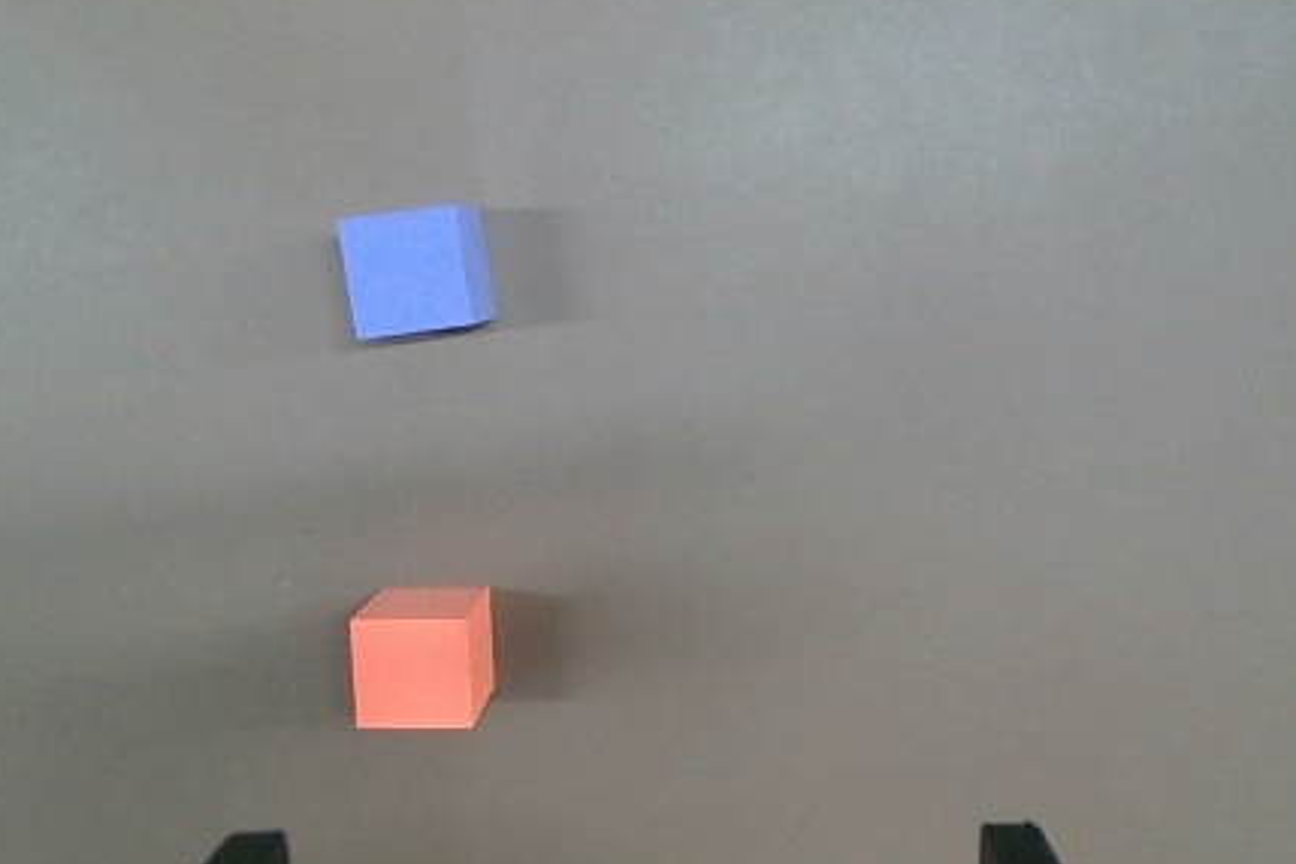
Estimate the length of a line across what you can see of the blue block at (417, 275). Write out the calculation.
Real size ~ 6.0 cm
Edges: (408, 211), (426, 331)
Size in pixels = sqrt((426 - 408)**2 + (331 - 211)**2) = 121 px
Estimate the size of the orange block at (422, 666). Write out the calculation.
Real size ~ 7.4 cm
Edges: (420, 589), (425, 725)
Size in pixels = sqrt((425 - 420)**2 + (725 - 589)**2) = 136 px
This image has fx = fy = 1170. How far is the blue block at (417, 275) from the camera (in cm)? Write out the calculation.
Distance = focal length * real size / size in pixels = 1170 * 6.0 / 121 = 58.0 cm
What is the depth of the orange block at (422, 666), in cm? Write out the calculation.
Distance = focal length * real size / size in pixels = 1170 * 7.4 / 136 = 63.7 cm
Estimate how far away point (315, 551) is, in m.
0.668
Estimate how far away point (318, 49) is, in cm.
62.1
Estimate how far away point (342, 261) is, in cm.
64.0
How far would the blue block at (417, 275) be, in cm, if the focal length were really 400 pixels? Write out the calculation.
Distance = focal length * real size / size in pixels = 400 * 6.0 / 121 = 19.8 cm
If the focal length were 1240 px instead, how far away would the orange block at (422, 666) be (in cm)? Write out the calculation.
Distance = focal length * real size / size in pixels = 1240 * 7.4 / 136 = 67.5 cm
